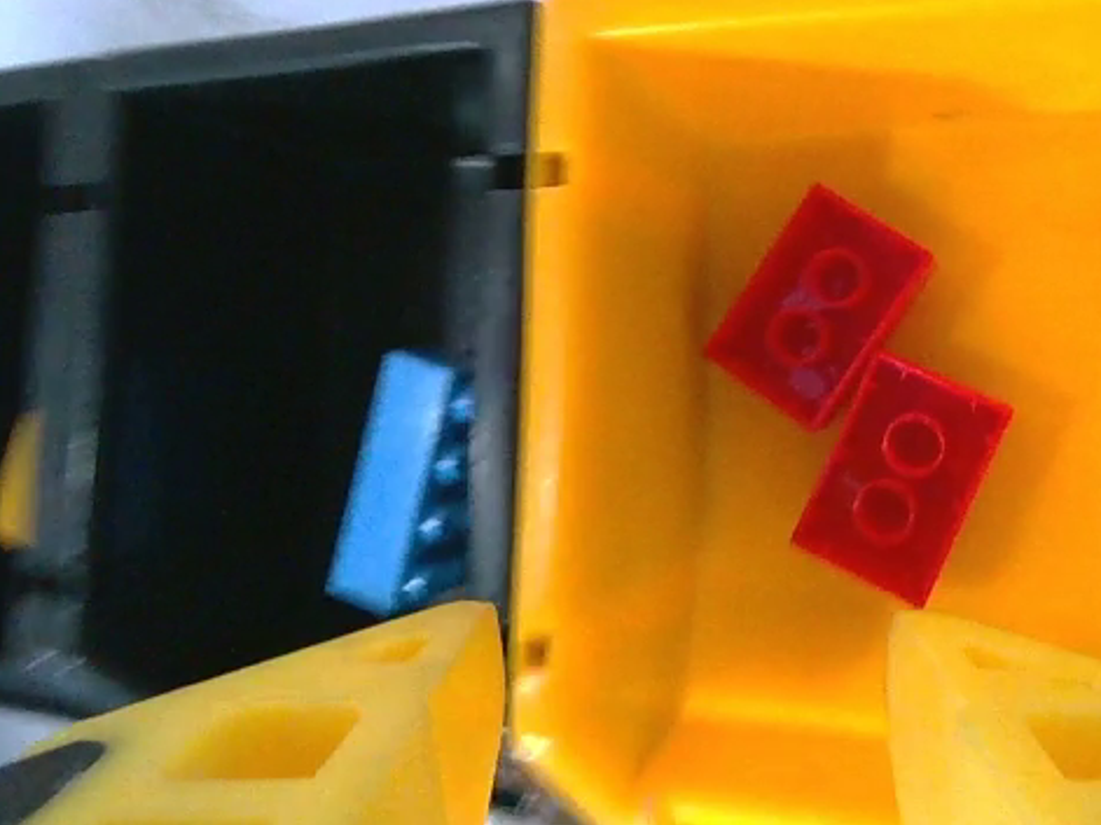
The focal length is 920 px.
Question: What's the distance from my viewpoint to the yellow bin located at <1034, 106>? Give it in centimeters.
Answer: 20.3cm.

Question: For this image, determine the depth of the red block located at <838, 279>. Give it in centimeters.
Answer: 20.8cm.

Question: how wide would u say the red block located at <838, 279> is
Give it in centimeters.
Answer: 3.3cm.

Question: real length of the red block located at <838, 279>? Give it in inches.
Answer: 1.8in.

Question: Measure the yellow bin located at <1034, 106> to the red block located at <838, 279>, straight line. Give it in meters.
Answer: 0.057m.

